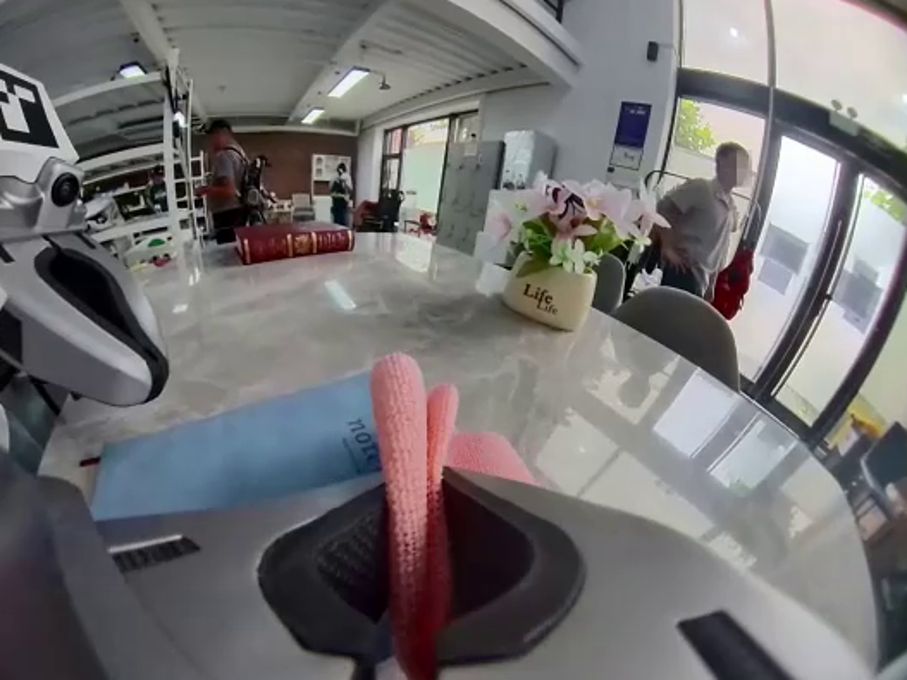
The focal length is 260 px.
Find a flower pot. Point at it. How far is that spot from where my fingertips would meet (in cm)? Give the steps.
Where the fingertips would meet: at (415, 462), depth ~ 10.7 cm
Flower pot: at (555, 298), depth ~ 30.7 cm
Ahead = object depth - fingertip depth = 30.7 - 10.7 = 20.0 cm
Right of the fingertips ~ 16.2 cm
Down from the fingertips ~ -10.6 cm
Straight-line distance = sqrt(ahead**2 + right**2 + down**2) = sqrt(20.0**2 + 16.2**2 + (-10.6)**2) = 27.8 cm
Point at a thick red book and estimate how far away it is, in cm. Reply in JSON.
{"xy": [267, 243], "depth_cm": 40.4}
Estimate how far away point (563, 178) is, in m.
2.39
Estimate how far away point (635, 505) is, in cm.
12.0
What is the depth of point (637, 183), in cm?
181.6
